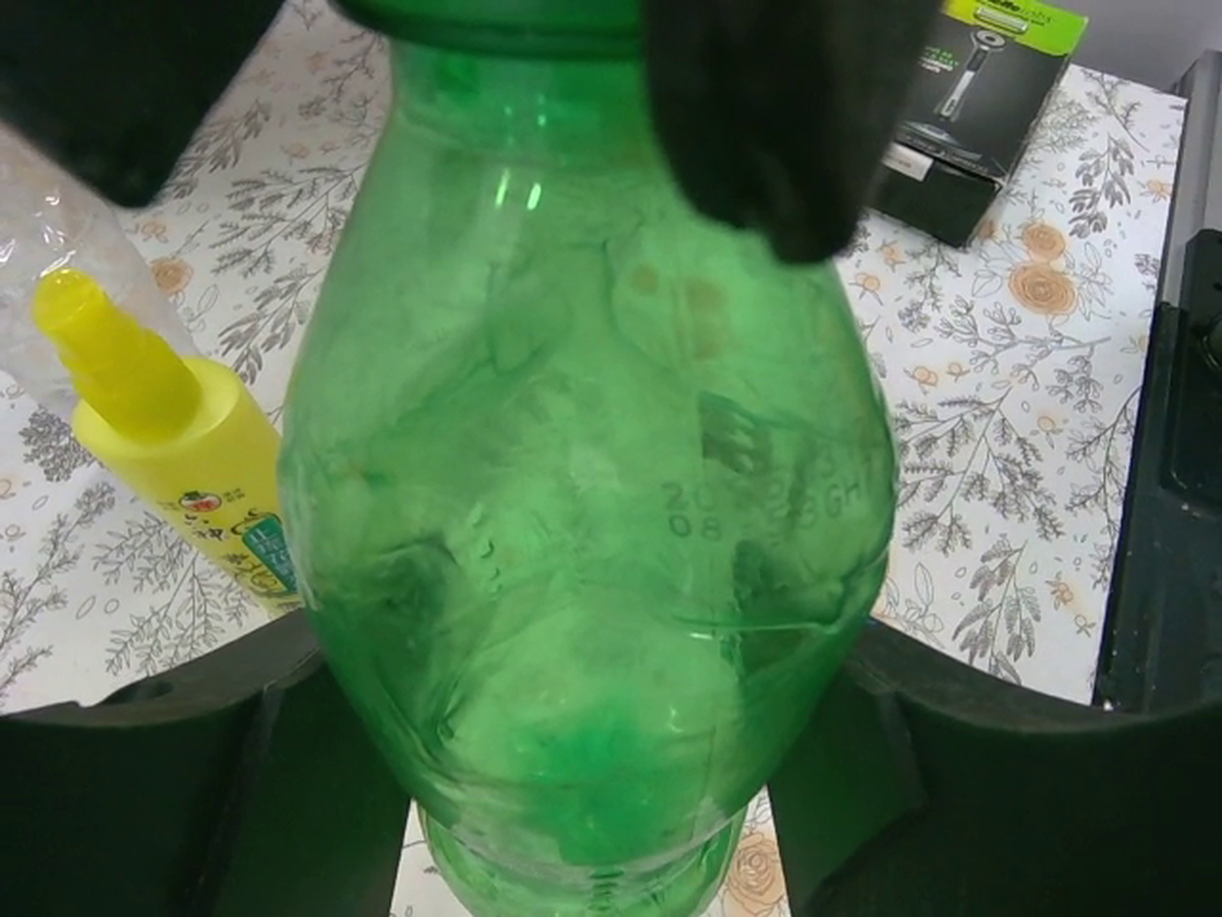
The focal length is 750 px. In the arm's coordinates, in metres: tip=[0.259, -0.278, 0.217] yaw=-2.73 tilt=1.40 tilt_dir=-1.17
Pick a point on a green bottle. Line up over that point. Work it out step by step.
Green bottle: pixel (587, 463)
Spot straight below the gripper: (589, 555)
Offset right in the picture ≈ -0.003 m
Offset up in the picture ≈ -0.025 m, ignoring height (the point only appears above the landing spot because of the viewpoint)
Picture right, in the arm's axes = (cos(yaw), sin(yaw)) = (cos(-2.73), sin(-2.73)) = (-0.916, -0.400)
Picture up, in the arm's axes = (-sin(yaw), cos(yaw)) = (0.400, -0.916)
Move = offset right * picture right + offset up * picture up = -0.003 * (-0.916, -0.400) + (-0.025) * (0.400, -0.916) = (-0.007, 0.024) m
Goal = tip + move = (0.259, -0.278) + (-0.007, 0.024) = (0.252, -0.254) m
Distance to move = sqrt((-0.007)^2 + 0.024^2) = 0.025 m
Already lined up (within 0.02 m)? 0.025 >= 0.02, so no
